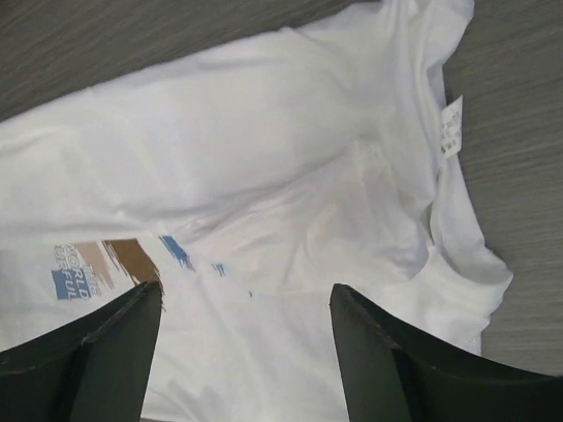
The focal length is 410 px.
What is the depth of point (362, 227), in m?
0.262
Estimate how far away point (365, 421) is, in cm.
10.7
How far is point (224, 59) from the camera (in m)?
0.278
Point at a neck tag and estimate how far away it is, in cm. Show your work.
Pixel: (451, 127)
Edge pixels: (450, 156), (452, 103)
Size in the image = sqrt((452 - 450)^2 + (156 - 103)^2) = 53 px
Actual size ≈ 3.0 cm
Depth = focal length * actual size / size in the image = 410 * 3.0 / 53 = 23.2 cm
